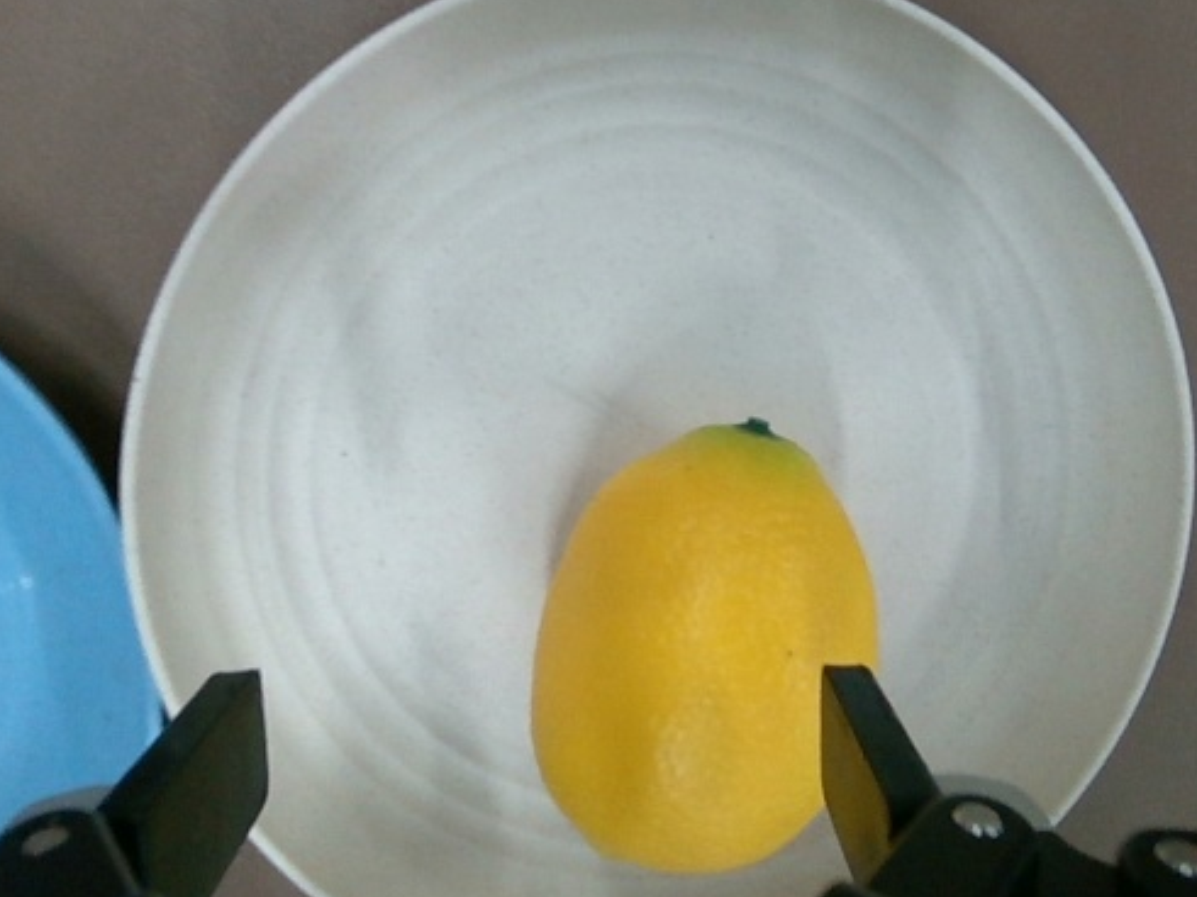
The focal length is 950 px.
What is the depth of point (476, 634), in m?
0.217
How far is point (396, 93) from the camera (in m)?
0.184
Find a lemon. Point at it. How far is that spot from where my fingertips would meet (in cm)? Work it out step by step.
Where the fingertips would meet: pixel (543, 683), depth ≈ 16.4 cm
Lemon: pixel (710, 581), depth ≈ 16.4 cm
Ahead = object depth − fingertip depth = 16.4 − 16.4 = 0.0 cm
Right of the fingertips ≈ 2.9 cm
Down from the fingertips ≈ -1.8 cm
Straight-line distance = √(ahead² + right² + down²) = √(0.0² + 2.9² + (-1.8)²) = 3.4 cm
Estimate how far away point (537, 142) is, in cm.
19.7
